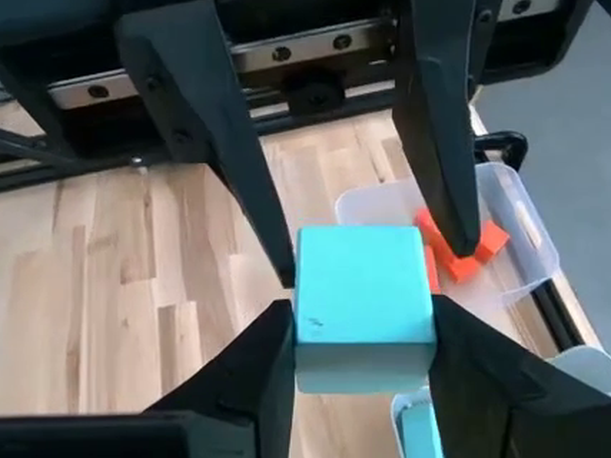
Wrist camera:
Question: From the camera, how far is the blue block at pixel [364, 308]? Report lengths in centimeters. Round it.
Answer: Roughly 10cm

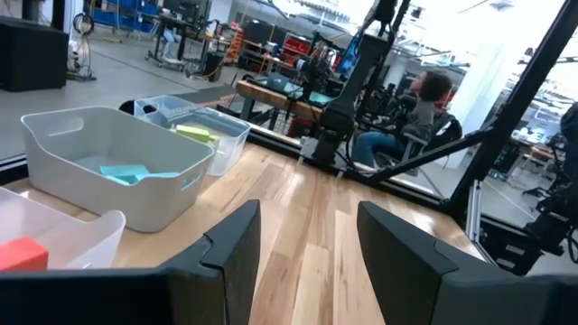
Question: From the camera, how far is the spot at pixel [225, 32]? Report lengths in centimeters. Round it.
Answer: Roughly 446cm

